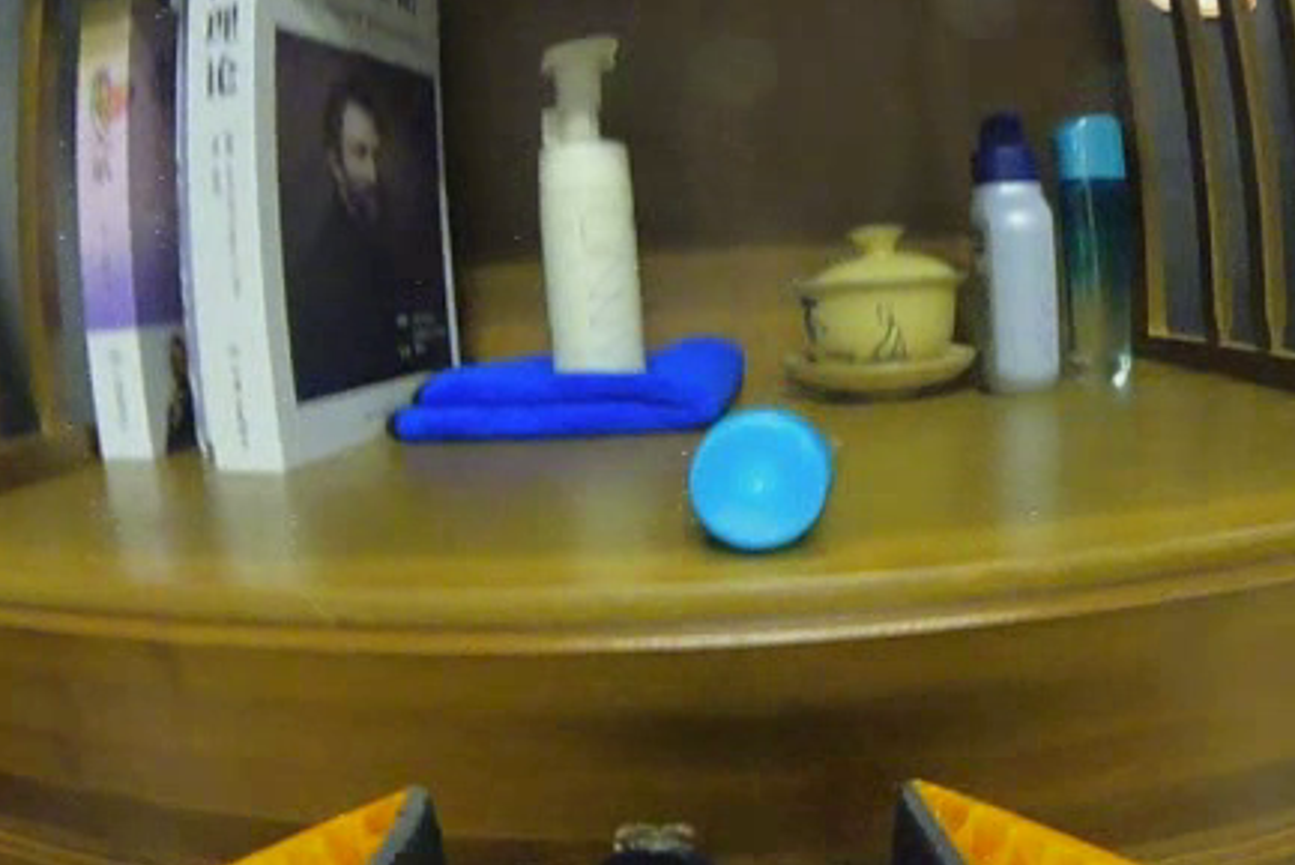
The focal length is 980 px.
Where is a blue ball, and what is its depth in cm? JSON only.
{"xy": [761, 477], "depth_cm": 21.6}
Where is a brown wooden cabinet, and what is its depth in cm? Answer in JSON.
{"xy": [698, 680], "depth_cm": 19.1}
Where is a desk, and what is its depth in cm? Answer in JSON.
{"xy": [1114, 486], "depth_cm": 25.0}
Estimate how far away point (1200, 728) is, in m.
0.19
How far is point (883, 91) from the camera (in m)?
0.53
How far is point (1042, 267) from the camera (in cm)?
40.6
